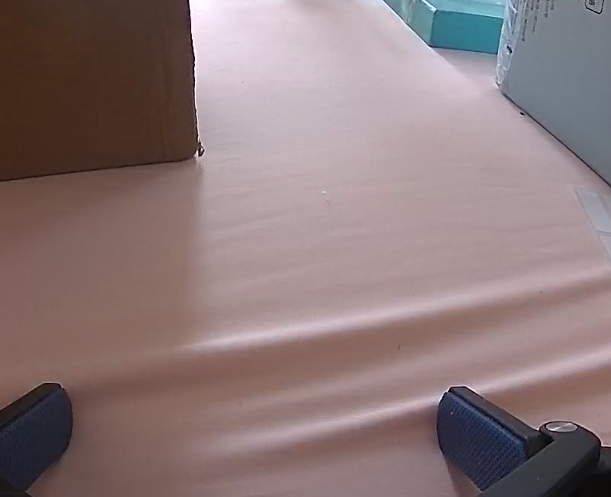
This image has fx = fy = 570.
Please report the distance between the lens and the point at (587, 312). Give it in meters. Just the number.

0.194

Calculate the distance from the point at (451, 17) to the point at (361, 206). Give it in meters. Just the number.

0.271

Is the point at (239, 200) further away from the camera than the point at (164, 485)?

yes

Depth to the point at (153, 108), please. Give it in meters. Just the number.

0.237

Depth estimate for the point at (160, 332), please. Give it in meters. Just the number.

0.172

